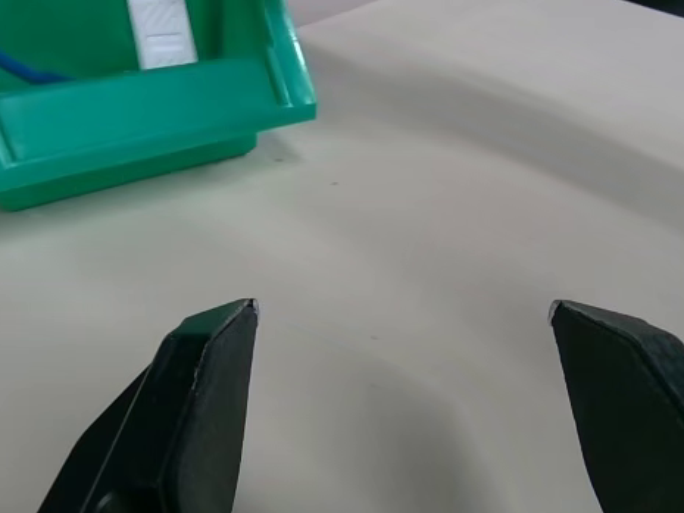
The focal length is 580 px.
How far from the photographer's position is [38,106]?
17.5 cm

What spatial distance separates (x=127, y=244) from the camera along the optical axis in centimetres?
19.2

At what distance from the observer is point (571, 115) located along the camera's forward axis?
30.5 cm

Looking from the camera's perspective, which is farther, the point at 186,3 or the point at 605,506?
the point at 186,3

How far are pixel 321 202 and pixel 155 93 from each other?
6.9cm

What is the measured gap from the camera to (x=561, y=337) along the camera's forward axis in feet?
0.337

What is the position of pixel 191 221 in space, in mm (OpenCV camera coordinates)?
(-52, -12, 205)

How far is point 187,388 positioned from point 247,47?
0.591 feet

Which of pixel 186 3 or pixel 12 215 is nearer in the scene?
pixel 12 215

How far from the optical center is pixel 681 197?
0.256 m

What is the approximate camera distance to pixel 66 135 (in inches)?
7.00

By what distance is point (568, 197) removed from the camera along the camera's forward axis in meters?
0.245

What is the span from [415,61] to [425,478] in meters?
0.261

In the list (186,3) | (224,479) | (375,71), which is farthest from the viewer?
(375,71)

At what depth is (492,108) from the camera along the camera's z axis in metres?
0.301

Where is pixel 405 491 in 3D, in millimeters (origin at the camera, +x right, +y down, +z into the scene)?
(15, 55, 133)

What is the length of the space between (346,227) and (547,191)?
9.4 cm

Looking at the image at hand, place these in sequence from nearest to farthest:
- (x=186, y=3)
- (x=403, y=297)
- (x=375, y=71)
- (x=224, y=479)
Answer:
1. (x=224, y=479)
2. (x=403, y=297)
3. (x=186, y=3)
4. (x=375, y=71)

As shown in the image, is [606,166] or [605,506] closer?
[605,506]

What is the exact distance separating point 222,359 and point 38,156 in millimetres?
127

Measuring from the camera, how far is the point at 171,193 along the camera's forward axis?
8.49 inches

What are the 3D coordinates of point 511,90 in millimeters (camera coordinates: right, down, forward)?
(93, -91, 320)

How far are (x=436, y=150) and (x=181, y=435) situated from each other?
21.6 cm
